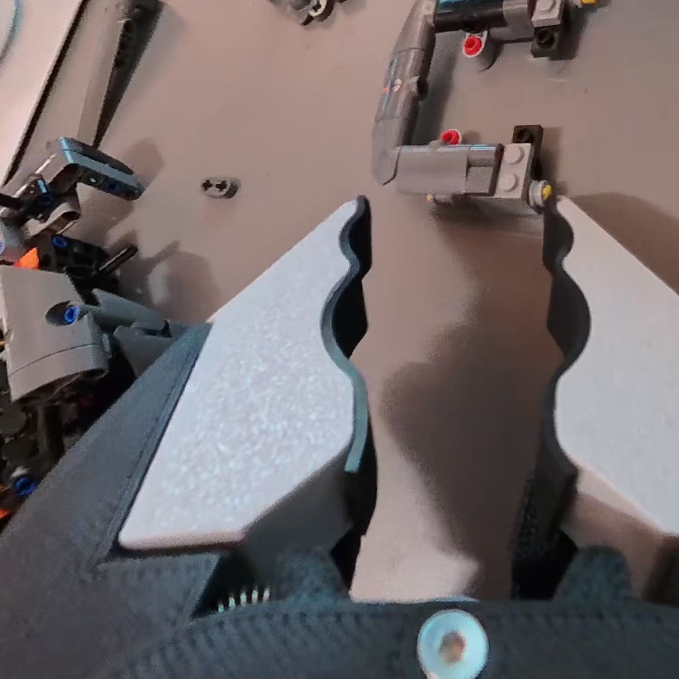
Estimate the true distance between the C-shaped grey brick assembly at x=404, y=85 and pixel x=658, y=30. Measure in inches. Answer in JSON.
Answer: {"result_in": 3.0}
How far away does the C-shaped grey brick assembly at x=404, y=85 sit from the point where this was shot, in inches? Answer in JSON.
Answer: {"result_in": 6.5}
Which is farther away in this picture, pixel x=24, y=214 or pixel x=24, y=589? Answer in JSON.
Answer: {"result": "pixel x=24, y=214"}
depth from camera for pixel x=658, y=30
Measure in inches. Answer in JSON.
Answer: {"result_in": 5.3}
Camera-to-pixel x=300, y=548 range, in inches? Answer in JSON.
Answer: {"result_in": 2.9}
